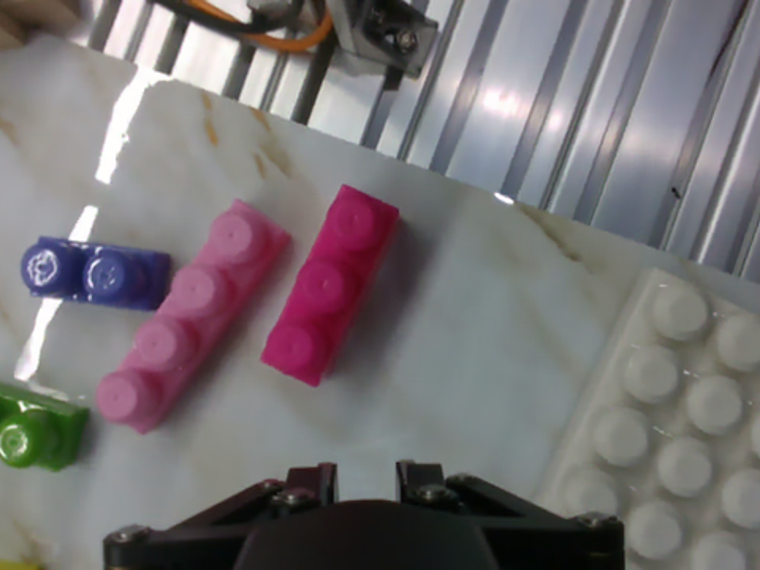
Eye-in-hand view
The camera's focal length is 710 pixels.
Query: As the image shows it, is the light pink brick at pixel (x=195, y=317) left or right of the magenta brick at pixel (x=328, y=285)?
Result: Left
Query: Does the width of the light pink brick at pixel (x=195, y=317) fall short of 2 centimeters? Reply YES or NO.
Result: NO
